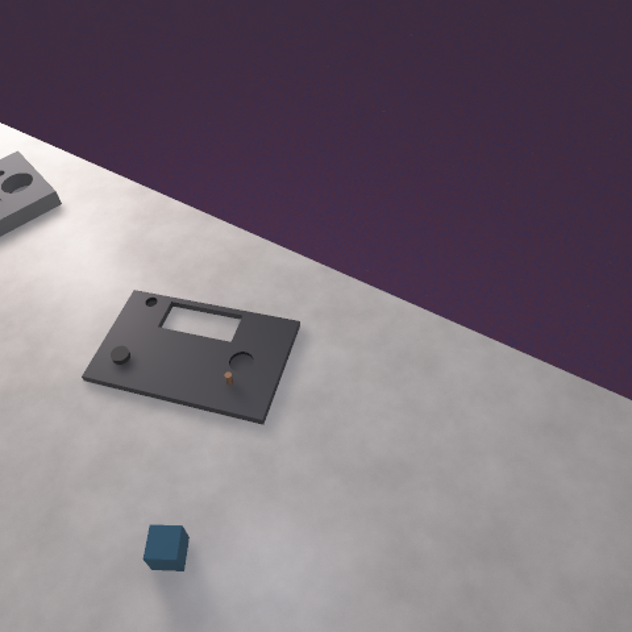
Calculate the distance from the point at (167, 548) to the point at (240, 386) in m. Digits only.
0.172
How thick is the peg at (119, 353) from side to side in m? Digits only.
0.020
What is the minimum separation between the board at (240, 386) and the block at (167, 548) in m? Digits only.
0.120
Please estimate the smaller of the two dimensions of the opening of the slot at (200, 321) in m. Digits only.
0.037
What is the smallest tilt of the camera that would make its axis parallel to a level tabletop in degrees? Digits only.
51
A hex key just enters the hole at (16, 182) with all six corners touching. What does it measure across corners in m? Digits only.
0.045
